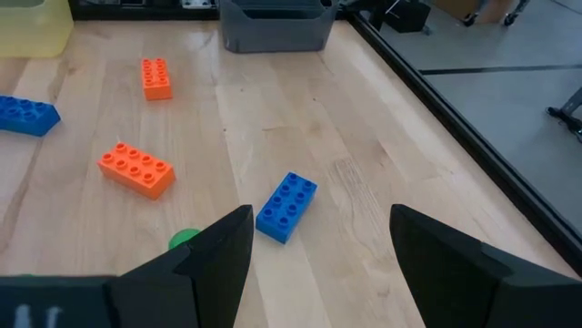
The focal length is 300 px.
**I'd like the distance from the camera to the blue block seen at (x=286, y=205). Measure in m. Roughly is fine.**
Approximately 0.27 meters.

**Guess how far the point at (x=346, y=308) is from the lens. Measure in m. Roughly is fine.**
Roughly 0.23 meters from the viewpoint.

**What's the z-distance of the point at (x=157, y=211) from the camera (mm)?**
Somewhere near 265 millimeters.

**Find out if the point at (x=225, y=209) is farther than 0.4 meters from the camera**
Nope.

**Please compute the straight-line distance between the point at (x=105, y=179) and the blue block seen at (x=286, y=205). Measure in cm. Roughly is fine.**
~18 centimeters

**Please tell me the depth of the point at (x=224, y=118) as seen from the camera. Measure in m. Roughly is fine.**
The camera is 0.36 meters from the point at (x=224, y=118).

